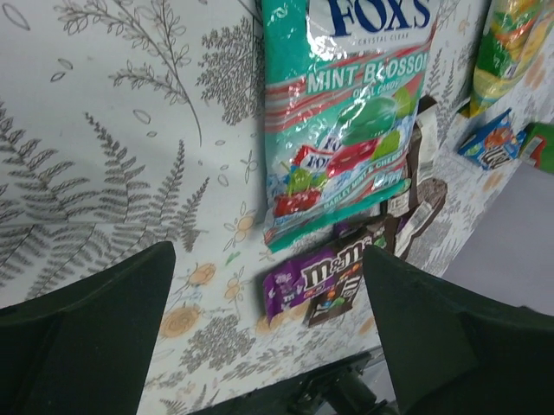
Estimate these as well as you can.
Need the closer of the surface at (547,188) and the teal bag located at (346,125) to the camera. teal bag located at (346,125)
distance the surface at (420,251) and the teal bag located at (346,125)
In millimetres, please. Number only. 363
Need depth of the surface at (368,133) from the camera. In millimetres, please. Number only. 213
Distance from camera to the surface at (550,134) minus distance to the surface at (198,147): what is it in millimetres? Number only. 320
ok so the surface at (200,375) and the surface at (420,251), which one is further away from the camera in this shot surface at (420,251)
